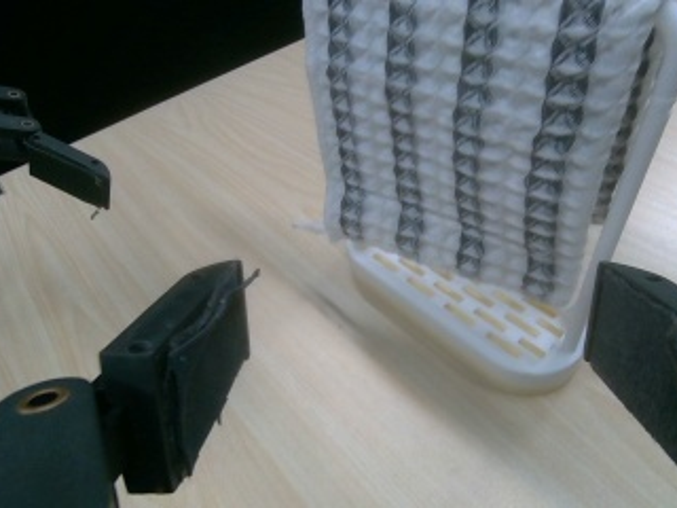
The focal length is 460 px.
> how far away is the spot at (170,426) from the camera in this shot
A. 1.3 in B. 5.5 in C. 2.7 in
C.
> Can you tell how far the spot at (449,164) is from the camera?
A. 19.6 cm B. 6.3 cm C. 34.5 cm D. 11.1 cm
A.
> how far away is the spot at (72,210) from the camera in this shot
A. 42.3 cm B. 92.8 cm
A.
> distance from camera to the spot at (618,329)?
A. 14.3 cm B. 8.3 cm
B.
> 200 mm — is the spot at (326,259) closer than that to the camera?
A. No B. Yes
A.
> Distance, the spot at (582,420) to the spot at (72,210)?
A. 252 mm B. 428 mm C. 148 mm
B.
